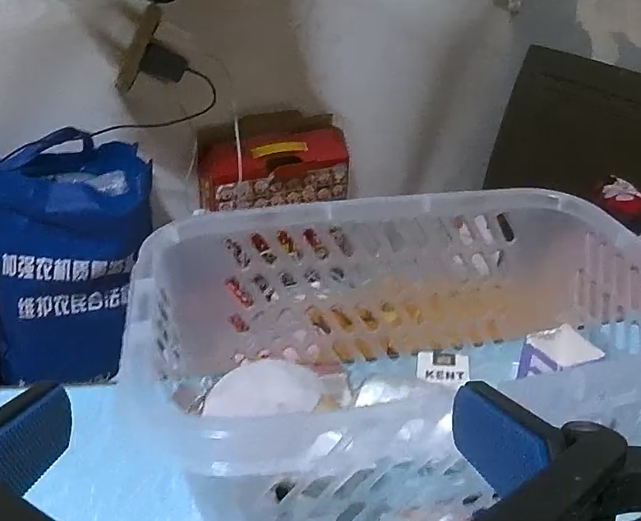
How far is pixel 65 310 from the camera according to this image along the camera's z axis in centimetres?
79.2

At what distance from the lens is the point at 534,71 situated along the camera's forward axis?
1.218m

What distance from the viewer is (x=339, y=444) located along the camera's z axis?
0.209 m

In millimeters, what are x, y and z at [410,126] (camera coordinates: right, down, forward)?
(181, -265, 1192)

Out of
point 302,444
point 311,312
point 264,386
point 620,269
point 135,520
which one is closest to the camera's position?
point 302,444

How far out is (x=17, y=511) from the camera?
68mm

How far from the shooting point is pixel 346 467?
207mm

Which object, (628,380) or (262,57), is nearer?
(628,380)

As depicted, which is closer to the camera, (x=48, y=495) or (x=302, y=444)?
(x=302, y=444)

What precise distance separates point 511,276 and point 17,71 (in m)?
0.722

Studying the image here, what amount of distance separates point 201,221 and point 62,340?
0.557 meters

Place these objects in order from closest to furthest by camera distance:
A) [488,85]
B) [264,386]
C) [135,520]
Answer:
[264,386]
[135,520]
[488,85]

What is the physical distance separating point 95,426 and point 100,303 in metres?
0.474

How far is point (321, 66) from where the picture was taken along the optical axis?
3.403 feet

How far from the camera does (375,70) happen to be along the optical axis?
1096 millimetres

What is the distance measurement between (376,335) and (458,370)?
0.196 feet

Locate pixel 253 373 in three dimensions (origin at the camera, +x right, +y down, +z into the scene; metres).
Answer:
(-0.031, 0.053, 0.282)

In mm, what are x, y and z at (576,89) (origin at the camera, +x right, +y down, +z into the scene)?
(524, -340, 1132)

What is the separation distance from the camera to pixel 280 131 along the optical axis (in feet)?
3.425

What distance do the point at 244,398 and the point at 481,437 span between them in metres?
0.166

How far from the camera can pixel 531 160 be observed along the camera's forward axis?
1223 millimetres

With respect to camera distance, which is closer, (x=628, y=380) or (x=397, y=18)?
(x=628, y=380)

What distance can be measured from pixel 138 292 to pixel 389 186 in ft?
3.273
